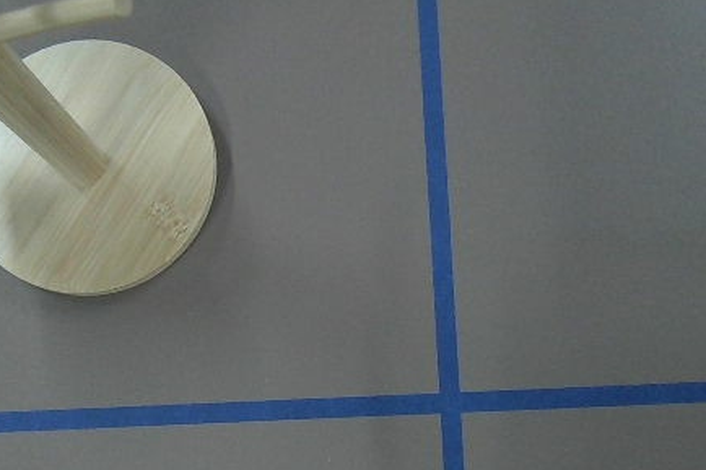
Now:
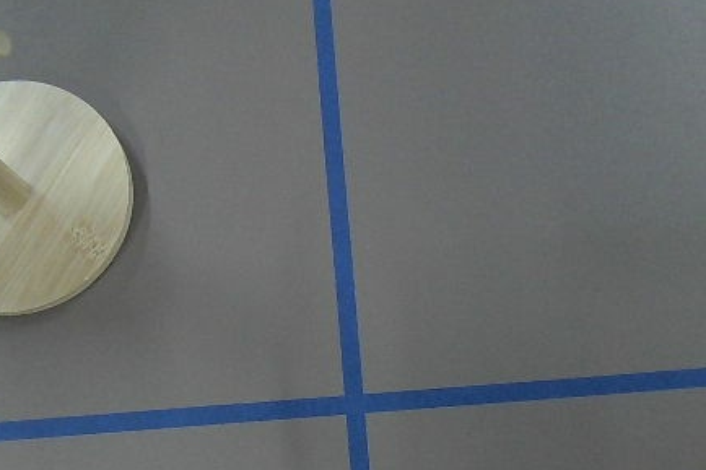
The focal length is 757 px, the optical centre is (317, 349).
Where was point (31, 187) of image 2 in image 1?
[109, 158]
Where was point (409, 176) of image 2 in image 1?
[516, 157]
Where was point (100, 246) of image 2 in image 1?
[182, 224]
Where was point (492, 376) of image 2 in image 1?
[599, 377]
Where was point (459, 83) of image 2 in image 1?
[574, 56]
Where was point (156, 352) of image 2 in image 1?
[239, 339]
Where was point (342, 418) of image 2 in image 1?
[436, 417]
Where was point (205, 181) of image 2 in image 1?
[294, 156]
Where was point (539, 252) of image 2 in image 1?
[655, 245]
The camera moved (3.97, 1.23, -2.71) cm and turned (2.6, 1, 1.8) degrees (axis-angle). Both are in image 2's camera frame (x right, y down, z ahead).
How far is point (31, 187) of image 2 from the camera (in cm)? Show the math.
In image 1: (109, 158)
Lens distortion: small
Without the rotation = (109, 158) rotated by (-2.6, -1, -1.8) degrees = (92, 200)
Disparity in x = 92 − 31 = 61 px
Pixels from centre = 92 − 317 = -225 px
Depth = (focal length × move right − pixels from centre × move ahead) ÷ disparity = (757 × 3.97 − (-225) × (-2.71)) ÷ 61 = (3005.29 − 609.75) ÷ 61 = 2395.54 ÷ 61 = 39.3 cm
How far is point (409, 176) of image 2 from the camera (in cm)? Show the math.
In image 1: (516, 157)
Lens distortion: small
Without the rotation = (516, 157) rotated by (-2.6, -1, -1.8) degrees = (494, 188)
Disparity in x = 494 − 409 = 85 px
Pixels from centre = 494 − 317 = 177 px
Depth = (focal length × move right − pixels from centre × move ahead) ÷ disparity = (757 × 3.97 − 177 × (-2.71)) ÷ 85 = (3005.29 − (-479.67)) ÷ 85 = 3484.96 ÷ 85 = 41.0 cm
